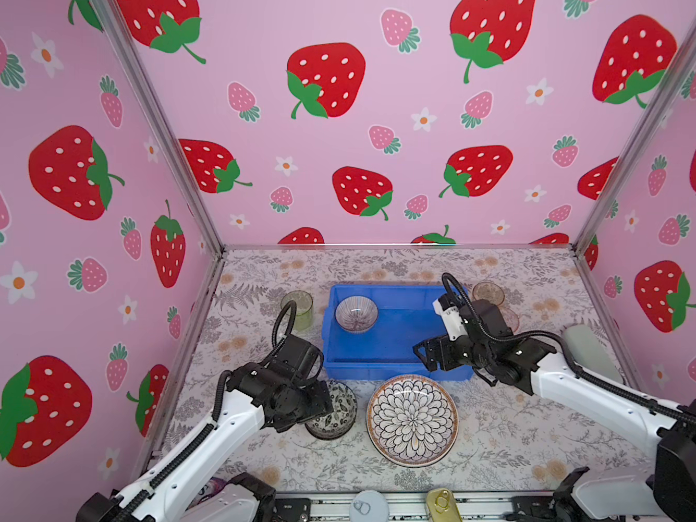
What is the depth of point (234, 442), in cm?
51.2
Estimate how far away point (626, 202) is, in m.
1.07
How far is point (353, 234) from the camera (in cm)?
123.7
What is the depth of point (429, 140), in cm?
100.4
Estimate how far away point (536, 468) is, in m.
0.82
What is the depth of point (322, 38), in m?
0.83
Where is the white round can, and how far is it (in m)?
(369, 508), 0.717 m
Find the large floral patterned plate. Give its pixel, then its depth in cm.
(412, 421), 86.6 cm
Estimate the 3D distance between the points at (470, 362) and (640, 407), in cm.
28.6
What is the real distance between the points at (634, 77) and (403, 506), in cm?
108.4
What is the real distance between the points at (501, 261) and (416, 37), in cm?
67.8
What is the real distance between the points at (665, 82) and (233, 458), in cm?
129.1
